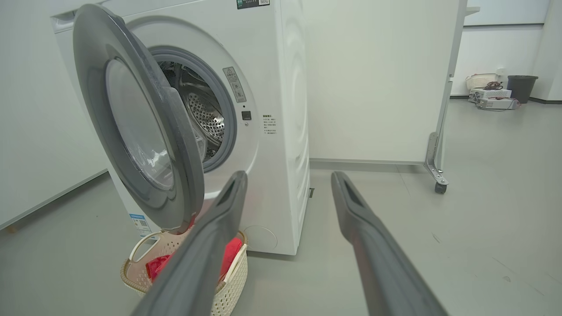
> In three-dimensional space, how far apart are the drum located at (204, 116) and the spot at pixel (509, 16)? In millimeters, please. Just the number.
3682
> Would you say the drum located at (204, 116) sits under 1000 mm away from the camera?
Yes.
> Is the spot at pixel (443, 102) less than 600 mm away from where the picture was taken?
No.
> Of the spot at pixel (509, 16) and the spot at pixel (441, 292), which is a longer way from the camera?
spot at pixel (509, 16)
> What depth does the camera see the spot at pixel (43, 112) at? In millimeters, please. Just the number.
977
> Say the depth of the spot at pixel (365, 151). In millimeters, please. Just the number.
1092
